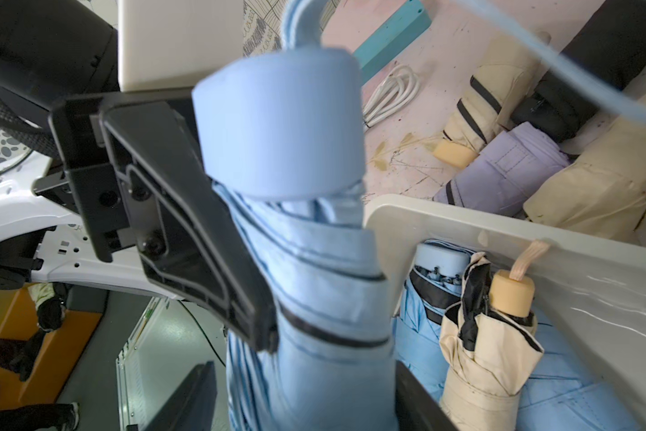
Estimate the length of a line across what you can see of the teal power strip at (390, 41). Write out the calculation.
True span: about 5.6 cm
Opposite edges: (378, 28), (400, 52)
Span in pixels = sqrt((400 - 378)^2 + (52 - 28)^2) = 33 px
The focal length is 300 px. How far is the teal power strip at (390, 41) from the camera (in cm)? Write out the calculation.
Distance from the camera = focal length * true span / span in pixels = 300 * 5.6 / 33 = 50.9 cm
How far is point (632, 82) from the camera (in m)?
0.297
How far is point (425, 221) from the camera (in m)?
0.272
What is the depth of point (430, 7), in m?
0.505
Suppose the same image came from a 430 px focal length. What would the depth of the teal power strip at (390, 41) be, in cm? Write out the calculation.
Distance from the camera = focal length * true span / span in pixels = 430 * 5.6 / 33 = 73.0 cm
